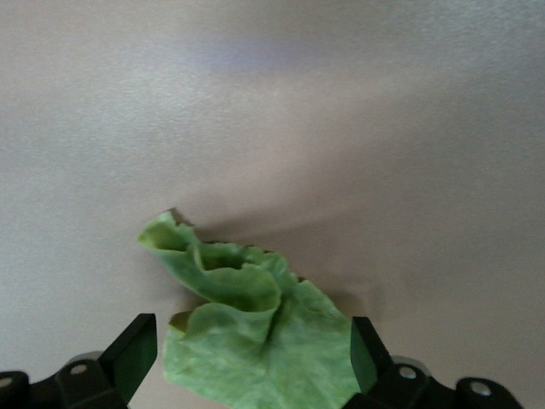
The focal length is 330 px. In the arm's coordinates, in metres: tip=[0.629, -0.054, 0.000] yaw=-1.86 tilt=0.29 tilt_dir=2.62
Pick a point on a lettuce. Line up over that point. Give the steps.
Lettuce: at (247, 332)
Where the gripper would land: (254, 333)
Gap right in the image ~ -0.001 m
Gap up in the image ~ 0.013 m
Image right, in the arm's axes = (cos(yaw), sin(yaw)) = (cos(-1.86), sin(-1.86)) = (-0.285, -0.958)
Image up, in the arm's axes = (-sin(yaw), cos(yaw)) = (0.958, -0.285)
Move = gap right * image right + gap up * image up = -0.001 * (-0.285, -0.958) + 0.013 * (0.958, -0.285) = (0.013, -0.003) m
Target = tip + move = (0.629, -0.054) + (0.013, -0.003) = (0.642, -0.057) m
Length of the move = sqrt(0.013**2 + (-0.003)**2) = 0.013 m
Lined up to begin with (within 0.02 m)? 0.013 < 0.02, so yes
